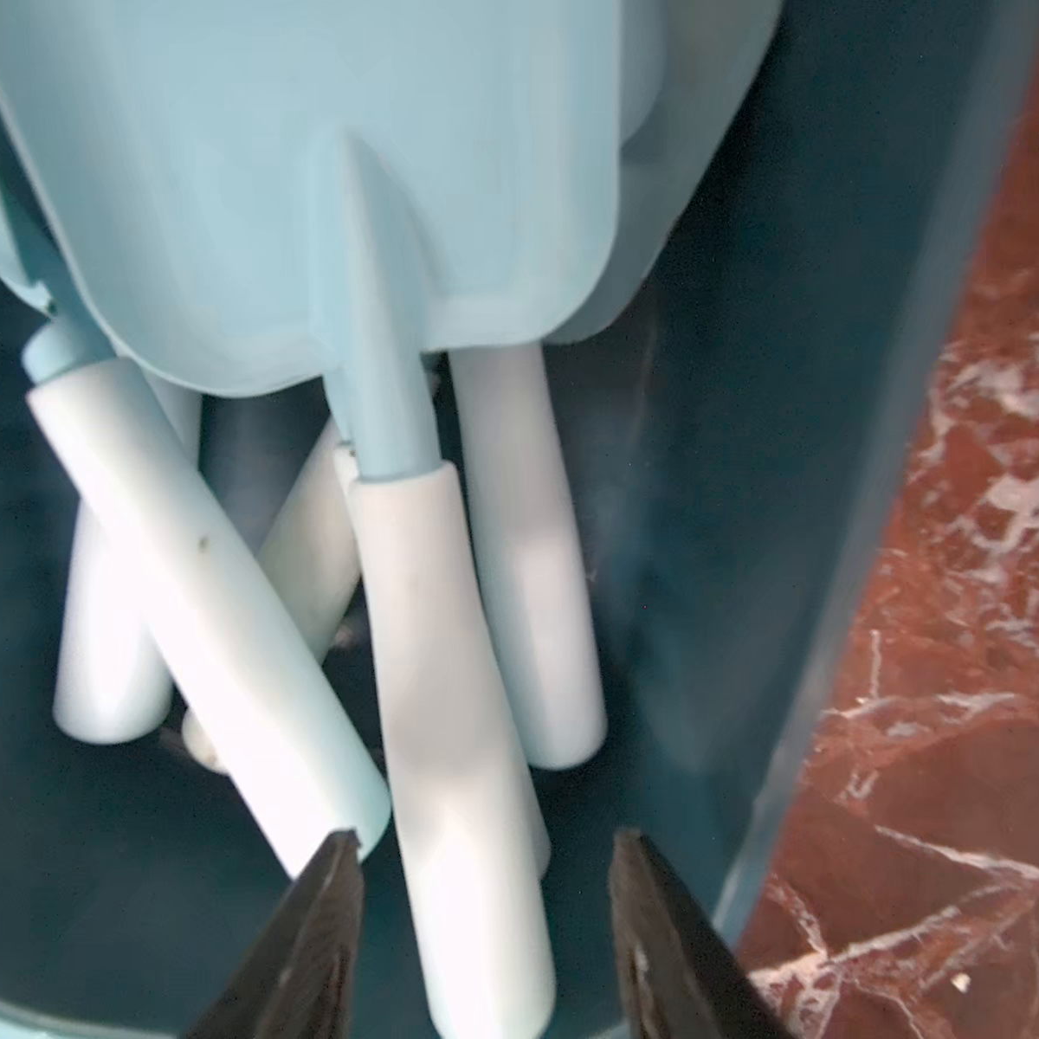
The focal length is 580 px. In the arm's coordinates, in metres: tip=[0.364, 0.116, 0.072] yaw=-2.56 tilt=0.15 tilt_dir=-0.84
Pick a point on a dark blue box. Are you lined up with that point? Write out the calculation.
Dark blue box: pixel (839, 449)
Spot straight below the gripper: (490, 826)
Error right in the image: about 0.046 m
Error up in the image: about 0.062 m
Image right, in the arm's axes = (cos(yaw), sin(yaw)) = (cos(-2.56), sin(-2.56)) = (-0.836, -0.549)
Image up, in the arm's axes = (-sin(yaw), cos(yaw)) = (0.549, -0.836)
Move = error right * image right + error up * image up = 0.046 * (-0.836, -0.549) + 0.062 * (0.549, -0.836) = (-0.004, -0.077) m
Target = tip + move = (0.364, 0.116) + (-0.004, -0.077) = (0.360, 0.039) m
Length of the move = sqrt((-0.004)^2 + (-0.077)^2) = 0.077 m
Lined up (within 0.02 m)? 0.077 >= 0.02, so no
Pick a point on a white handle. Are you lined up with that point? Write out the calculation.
White handle: pixel (442, 674)
Spot straight below the gripper: (490, 826)
Error right in the image: about -0.008 m
Error up in the image: about 0.024 m
Image right, in the arm's axes = (cos(yaw), sin(yaw)) = (cos(-2.56), sin(-2.56)) = (-0.836, -0.549)
Image up, in the arm's axes = (-sin(yaw), cos(yaw)) = (0.549, -0.836)
Move = error right * image right + error up * image up = -0.008 * (-0.836, -0.549) + 0.024 * (0.549, -0.836) = (0.020, -0.016) m
Target = tip + move = (0.364, 0.116) + (0.020, -0.016) = (0.384, 0.100) m
Length of the move = sqrt(0.020^2 + (-0.016)^2) = 0.026 m
Lined up (within 0.02 m)? 0.026 >= 0.02, so no
